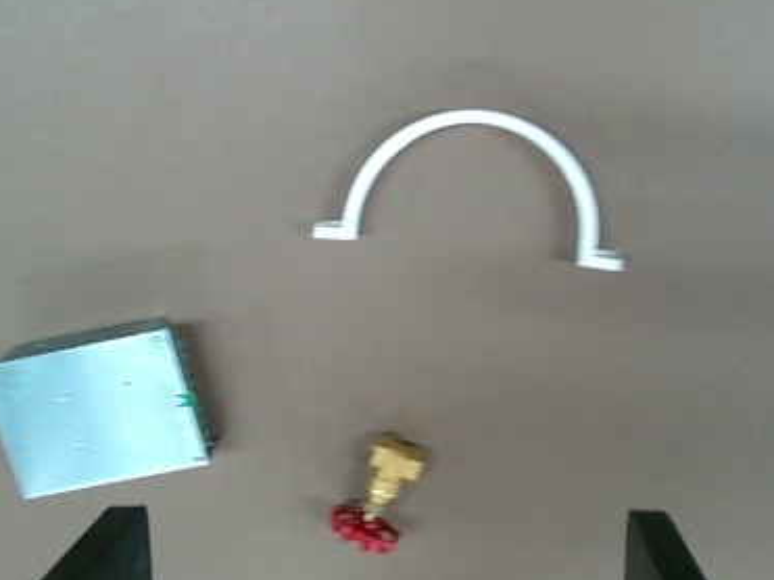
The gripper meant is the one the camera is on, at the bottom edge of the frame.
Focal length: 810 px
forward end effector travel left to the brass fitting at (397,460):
38.6 cm.
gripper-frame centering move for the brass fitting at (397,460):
Left 1.9 cm / down 11.8 cm.
